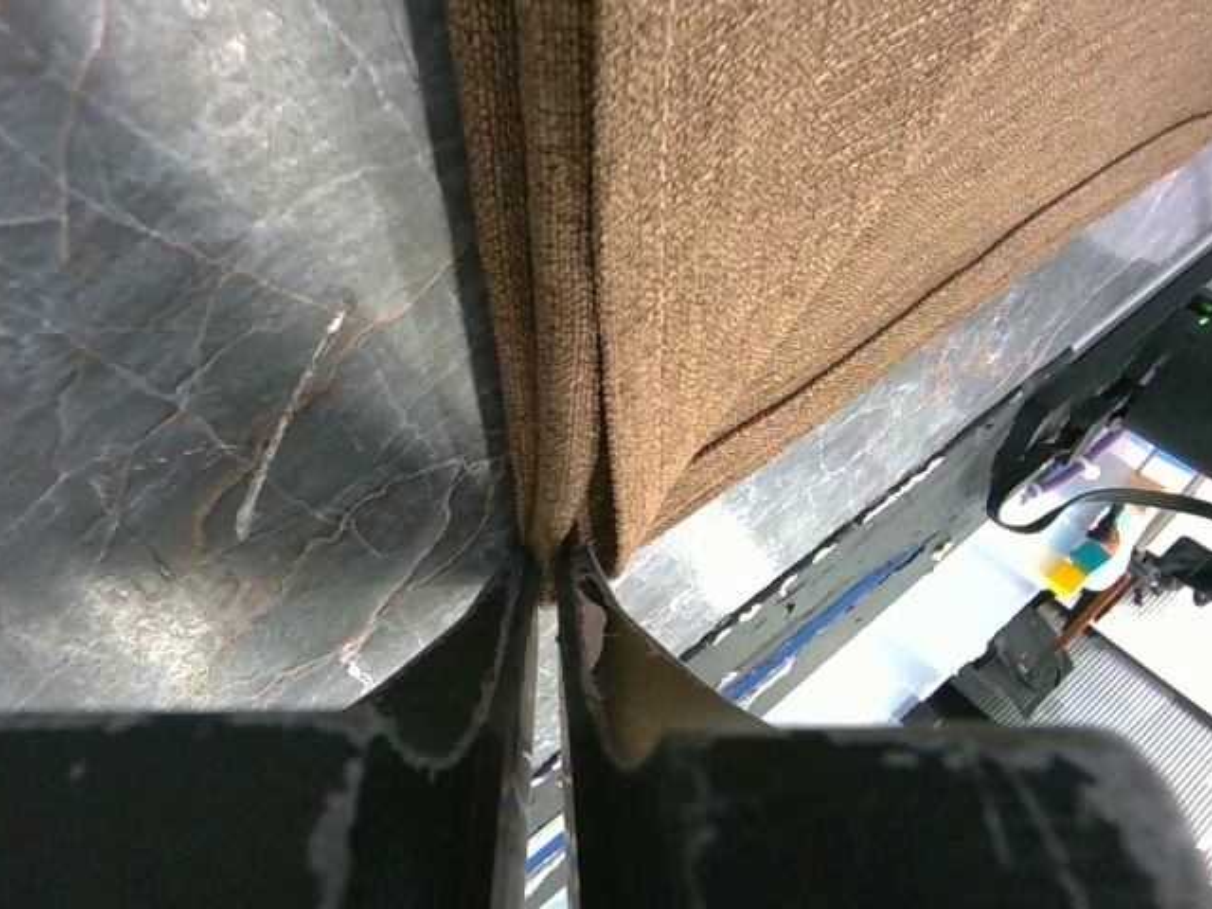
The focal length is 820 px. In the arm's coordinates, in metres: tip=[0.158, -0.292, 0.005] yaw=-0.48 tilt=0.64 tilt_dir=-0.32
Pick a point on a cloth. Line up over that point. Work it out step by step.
Cloth: pixel (783, 175)
Spot straight below the gripper: (534, 551)
Gap right in the picture ≈ 0.043 m
Gap up in the picture ≈ 0.063 m
Picture right, in the arm's axes = (cos(yaw), sin(yaw)) = (cos(-0.48), sin(-0.48)) = (0.887, -0.462)
Picture up, in the arm's axes = (-sin(yaw), cos(yaw)) = (0.462, 0.887)
Move = gap right · picture right + gap up · picture up = 0.043 · (0.887, -0.462) + 0.063 · (0.462, 0.887) = (0.067, 0.036) m
Goal = tip + move = (0.158, -0.292) + (0.067, 0.036) = (0.225, -0.256) m
Distance to move = √(0.067² + 0.036²) = 0.076 m
Already lined up (within 0.02 m)? 0.076 ≥ 0.02, so no
